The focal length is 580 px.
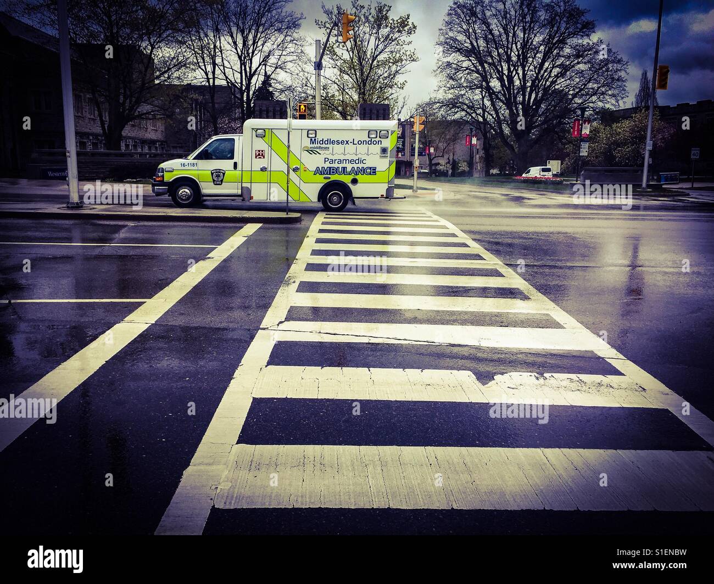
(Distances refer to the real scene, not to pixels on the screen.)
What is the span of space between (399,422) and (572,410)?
4.44 feet

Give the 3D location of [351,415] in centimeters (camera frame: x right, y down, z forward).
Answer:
(-4, 89, 418)

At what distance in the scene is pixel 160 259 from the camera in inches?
405

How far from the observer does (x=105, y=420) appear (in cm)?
400

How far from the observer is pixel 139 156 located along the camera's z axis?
3316 cm

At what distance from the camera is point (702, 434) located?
3.99m

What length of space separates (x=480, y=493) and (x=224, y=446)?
1.61 meters

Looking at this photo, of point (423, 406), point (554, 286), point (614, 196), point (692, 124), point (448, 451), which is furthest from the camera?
point (692, 124)

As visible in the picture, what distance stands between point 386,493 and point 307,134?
53.5 ft

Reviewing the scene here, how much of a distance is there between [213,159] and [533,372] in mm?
15016

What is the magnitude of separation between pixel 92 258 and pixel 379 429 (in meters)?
7.97

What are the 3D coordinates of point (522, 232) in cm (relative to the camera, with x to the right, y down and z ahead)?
(433, -156, 1520)

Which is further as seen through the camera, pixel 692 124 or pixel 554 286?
pixel 692 124

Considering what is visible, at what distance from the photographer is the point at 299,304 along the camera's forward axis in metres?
7.36

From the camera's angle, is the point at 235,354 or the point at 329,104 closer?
the point at 235,354

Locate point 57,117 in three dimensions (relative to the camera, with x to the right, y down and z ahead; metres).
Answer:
(-21.97, -12.85, 42.53)

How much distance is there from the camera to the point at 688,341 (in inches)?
243

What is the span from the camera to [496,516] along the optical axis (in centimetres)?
302

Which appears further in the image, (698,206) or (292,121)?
(698,206)

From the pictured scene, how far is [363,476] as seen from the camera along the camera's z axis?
11.1ft

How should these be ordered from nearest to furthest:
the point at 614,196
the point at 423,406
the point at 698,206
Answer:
the point at 423,406 → the point at 698,206 → the point at 614,196

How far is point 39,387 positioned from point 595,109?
2066 inches

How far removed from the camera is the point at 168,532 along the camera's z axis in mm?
2822
